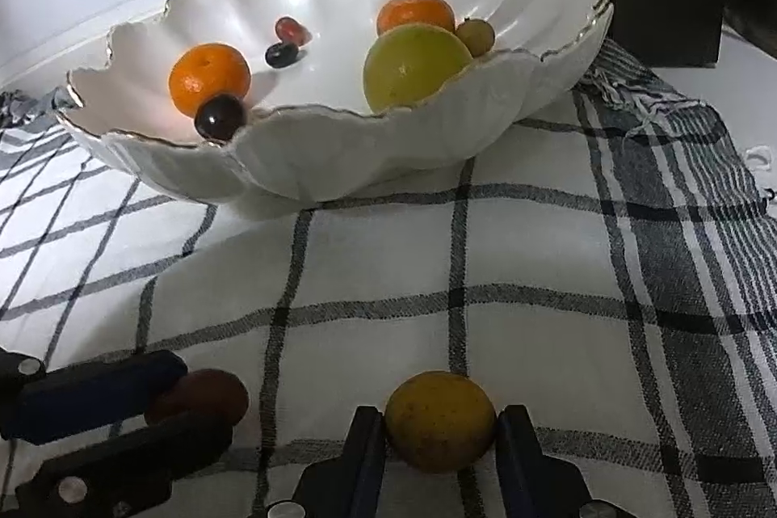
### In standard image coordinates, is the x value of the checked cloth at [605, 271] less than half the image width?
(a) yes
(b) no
(b)

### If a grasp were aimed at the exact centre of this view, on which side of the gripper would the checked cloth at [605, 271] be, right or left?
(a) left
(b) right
(b)

